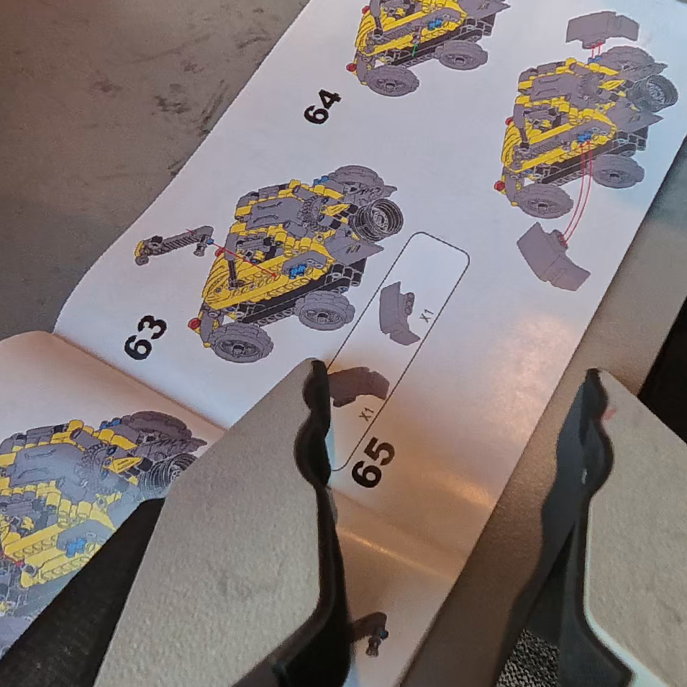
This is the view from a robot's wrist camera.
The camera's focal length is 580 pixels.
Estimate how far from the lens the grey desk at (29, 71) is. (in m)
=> 0.217 meters
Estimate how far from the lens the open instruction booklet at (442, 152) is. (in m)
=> 0.179 meters
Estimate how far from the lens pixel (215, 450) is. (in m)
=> 0.107 meters
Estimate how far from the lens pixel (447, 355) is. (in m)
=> 0.154 meters
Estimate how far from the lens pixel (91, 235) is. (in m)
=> 0.189 meters
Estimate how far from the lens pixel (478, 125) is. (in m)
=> 0.181 meters
